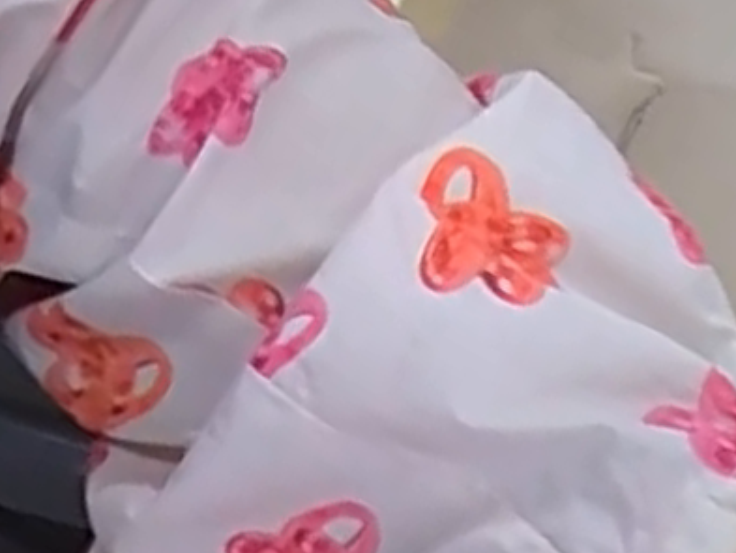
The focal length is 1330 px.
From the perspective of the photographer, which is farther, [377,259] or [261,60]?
[261,60]

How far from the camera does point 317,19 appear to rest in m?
0.265

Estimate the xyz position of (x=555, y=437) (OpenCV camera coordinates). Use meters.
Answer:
(0.028, 0.024, 0.200)

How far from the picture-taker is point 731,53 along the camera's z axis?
35.0 cm

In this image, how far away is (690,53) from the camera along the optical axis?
34.2 centimetres

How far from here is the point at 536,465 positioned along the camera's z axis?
20.2 cm

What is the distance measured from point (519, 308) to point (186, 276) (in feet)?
0.218

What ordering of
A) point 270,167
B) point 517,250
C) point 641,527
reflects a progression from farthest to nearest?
point 270,167
point 517,250
point 641,527

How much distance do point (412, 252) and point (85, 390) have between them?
9.5 cm

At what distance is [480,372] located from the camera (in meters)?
0.205

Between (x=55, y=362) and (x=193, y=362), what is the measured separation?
39 millimetres

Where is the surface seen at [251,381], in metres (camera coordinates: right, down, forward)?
(-0.018, 0.017, 0.216)

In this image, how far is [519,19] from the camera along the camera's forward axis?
1.229 feet

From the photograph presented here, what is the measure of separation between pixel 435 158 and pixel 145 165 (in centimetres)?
6.3

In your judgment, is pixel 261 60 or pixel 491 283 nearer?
pixel 491 283

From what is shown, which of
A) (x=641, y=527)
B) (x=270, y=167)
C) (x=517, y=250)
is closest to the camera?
(x=641, y=527)

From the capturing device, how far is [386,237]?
21.5cm

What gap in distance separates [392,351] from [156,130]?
7.3 centimetres

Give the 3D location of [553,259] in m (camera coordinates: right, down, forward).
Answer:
(0.031, -0.003, 0.224)

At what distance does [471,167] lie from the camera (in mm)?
222

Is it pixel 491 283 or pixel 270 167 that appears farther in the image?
pixel 270 167

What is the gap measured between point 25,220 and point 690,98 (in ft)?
0.543

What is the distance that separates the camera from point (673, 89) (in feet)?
1.099
